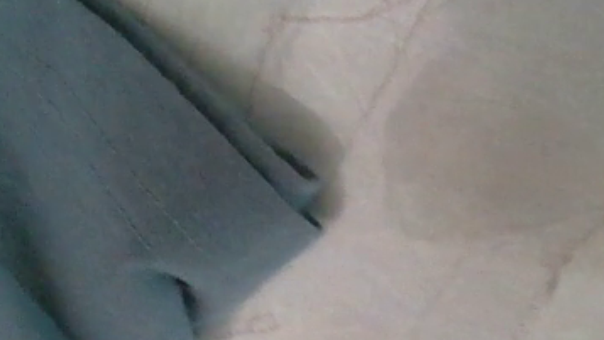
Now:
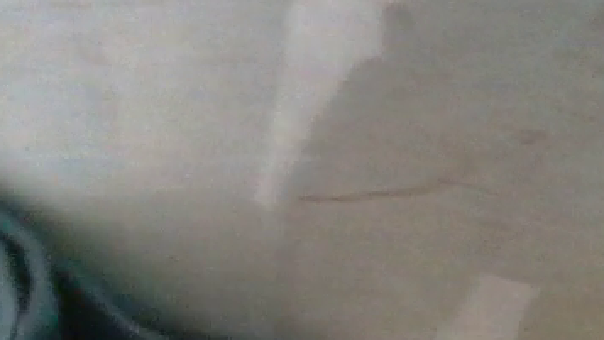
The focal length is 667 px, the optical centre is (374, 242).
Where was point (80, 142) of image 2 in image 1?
out of view
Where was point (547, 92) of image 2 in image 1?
out of view
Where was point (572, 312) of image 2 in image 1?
[441, 122]
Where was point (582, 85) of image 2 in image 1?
out of view
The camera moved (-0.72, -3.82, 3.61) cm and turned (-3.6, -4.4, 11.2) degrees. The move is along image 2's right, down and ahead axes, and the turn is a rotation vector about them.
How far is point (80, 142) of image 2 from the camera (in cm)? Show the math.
Match in image 1: out of view, so can't triangulate
Depth by eye ≈ 8.1 cm
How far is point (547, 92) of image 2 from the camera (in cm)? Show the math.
Match in image 1: out of view, so can't triangulate
Depth by eye ≈ 6.3 cm
